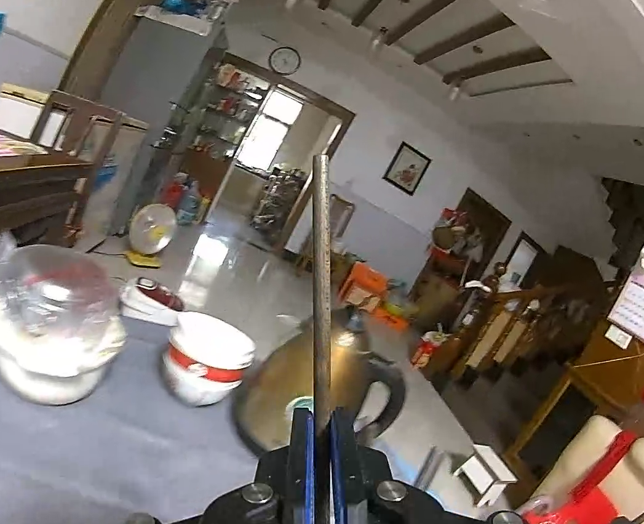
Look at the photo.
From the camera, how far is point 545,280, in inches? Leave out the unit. 211.1
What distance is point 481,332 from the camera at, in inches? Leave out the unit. 119.1
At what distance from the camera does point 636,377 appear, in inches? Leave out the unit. 58.8
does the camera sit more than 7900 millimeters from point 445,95 No
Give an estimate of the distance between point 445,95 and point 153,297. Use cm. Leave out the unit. 398.0
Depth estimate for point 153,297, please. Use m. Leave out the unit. 1.655
